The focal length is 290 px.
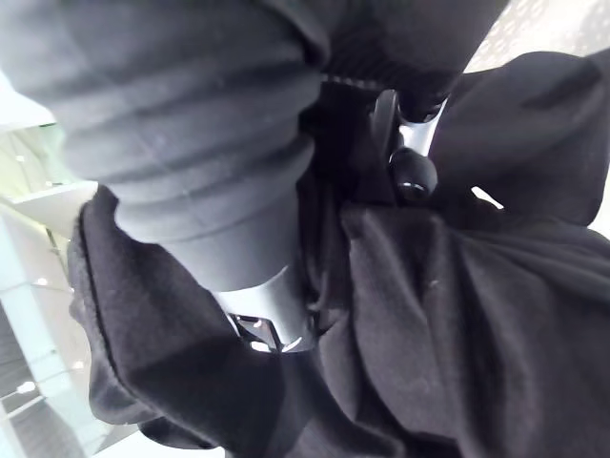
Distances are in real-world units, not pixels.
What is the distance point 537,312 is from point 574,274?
0.017m

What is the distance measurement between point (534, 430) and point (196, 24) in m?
0.097

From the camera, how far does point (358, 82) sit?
0.070m

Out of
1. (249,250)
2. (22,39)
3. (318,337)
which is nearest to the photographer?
(22,39)

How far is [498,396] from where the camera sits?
6.6cm

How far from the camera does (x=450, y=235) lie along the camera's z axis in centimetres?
7.8

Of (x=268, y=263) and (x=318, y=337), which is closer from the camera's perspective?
(x=268, y=263)

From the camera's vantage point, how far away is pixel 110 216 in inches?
3.08

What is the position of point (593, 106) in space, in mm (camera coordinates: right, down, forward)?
(132, -59, 126)

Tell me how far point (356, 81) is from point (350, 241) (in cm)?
4.0

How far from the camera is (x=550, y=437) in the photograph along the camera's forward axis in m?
0.060

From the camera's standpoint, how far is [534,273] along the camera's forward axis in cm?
7.4

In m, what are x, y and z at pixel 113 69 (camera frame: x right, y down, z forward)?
(-0.024, -0.022, 0.038)

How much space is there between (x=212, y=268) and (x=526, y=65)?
0.174 m

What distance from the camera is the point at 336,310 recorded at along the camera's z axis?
0.262 ft

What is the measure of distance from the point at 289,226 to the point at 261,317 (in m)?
0.027

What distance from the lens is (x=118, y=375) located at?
0.081 metres

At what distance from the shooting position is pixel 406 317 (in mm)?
74

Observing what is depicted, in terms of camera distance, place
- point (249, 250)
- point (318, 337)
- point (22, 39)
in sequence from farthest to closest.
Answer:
point (318, 337) > point (249, 250) > point (22, 39)

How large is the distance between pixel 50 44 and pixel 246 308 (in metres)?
0.058

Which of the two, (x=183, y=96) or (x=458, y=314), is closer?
(x=183, y=96)

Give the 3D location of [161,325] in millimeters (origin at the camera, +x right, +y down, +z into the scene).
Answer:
(-39, 25, 84)

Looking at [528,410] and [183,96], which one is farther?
[528,410]
